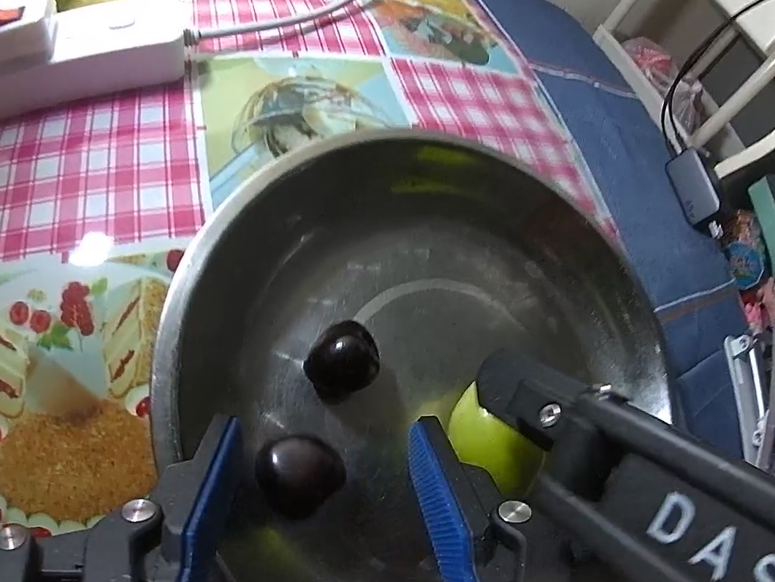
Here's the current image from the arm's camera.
A curtain drawn across the picture starting from the left side would cover which first, the green fruit at <486, 440> or the dark plum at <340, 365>?
The dark plum.
If I poke the left side of the green fruit at <486, 440>, as seen in the image, does it move closer to the power strip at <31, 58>?
No.
To centre the power strip, which direction would be productive to pan, right or left?
Left.
Reading the picture upward from its lower edge, which comes last, the dark plum or the power strip?
The power strip.
Scrolling through this picture from its upper end, which of the dark plum or the power strip do you come across first?
The power strip.
